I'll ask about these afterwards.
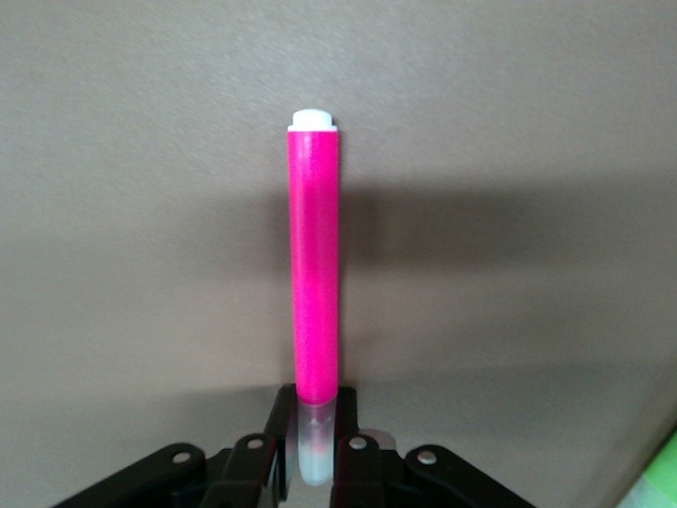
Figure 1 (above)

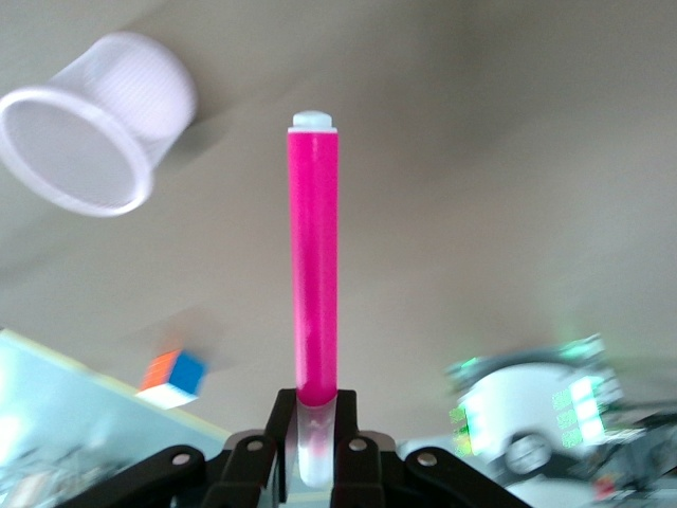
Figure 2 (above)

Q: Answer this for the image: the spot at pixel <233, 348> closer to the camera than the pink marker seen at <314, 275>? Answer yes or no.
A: No.
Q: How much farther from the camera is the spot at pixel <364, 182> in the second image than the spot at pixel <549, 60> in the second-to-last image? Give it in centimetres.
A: 24.3 cm.
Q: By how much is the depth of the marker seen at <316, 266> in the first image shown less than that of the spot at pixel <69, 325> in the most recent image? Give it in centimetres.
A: 48.1 cm.
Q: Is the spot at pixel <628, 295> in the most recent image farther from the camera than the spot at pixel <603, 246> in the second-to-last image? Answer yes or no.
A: Yes.
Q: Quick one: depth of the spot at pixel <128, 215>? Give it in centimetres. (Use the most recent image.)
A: 42.1 cm.
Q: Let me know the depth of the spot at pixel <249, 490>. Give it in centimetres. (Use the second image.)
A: 9.0 cm.
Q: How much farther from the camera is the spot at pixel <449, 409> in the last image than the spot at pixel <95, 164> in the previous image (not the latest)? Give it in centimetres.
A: 56.5 cm.
